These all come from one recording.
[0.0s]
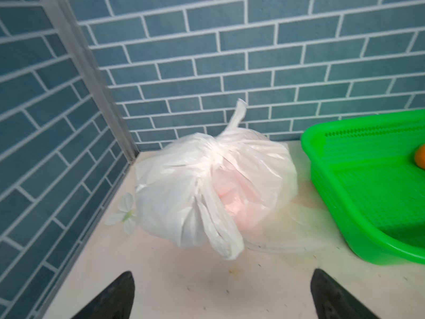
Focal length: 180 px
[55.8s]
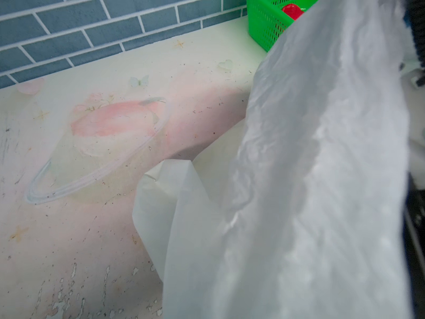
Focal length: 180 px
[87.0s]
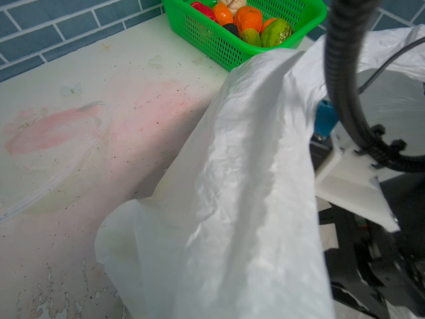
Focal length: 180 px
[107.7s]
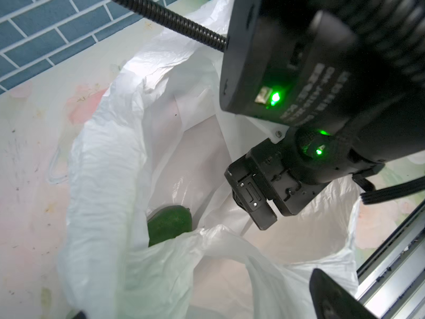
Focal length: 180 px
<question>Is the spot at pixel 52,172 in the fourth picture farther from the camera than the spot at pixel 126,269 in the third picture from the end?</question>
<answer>yes</answer>
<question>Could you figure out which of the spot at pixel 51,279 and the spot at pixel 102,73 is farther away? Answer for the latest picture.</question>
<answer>the spot at pixel 102,73</answer>
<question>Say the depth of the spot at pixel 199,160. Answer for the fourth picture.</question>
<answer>12.8 inches</answer>
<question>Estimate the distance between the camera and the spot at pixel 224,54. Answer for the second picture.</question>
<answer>17.5 inches</answer>
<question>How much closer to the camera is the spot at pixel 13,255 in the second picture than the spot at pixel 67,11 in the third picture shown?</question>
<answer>8.0 inches</answer>
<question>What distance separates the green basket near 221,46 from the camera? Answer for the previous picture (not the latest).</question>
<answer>15.8 inches</answer>
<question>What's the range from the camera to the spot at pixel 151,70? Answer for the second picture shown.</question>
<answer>16.7 inches</answer>
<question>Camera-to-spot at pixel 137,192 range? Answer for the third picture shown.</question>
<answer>12.2 inches</answer>
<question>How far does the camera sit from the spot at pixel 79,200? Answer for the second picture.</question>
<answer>11.2 inches</answer>
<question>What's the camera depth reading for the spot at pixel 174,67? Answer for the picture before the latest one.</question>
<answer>17.8 inches</answer>
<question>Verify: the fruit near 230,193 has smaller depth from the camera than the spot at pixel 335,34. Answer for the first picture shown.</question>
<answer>yes</answer>
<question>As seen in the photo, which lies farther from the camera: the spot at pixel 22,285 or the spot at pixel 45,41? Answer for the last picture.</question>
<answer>the spot at pixel 45,41</answer>
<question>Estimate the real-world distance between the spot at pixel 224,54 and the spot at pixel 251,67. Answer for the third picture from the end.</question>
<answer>2.9 inches</answer>
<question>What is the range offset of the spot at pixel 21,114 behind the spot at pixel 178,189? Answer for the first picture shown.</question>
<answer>2.0 inches</answer>
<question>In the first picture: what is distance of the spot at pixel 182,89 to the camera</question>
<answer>18.8 inches</answer>
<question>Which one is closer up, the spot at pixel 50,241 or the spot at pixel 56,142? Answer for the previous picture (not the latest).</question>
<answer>the spot at pixel 50,241</answer>
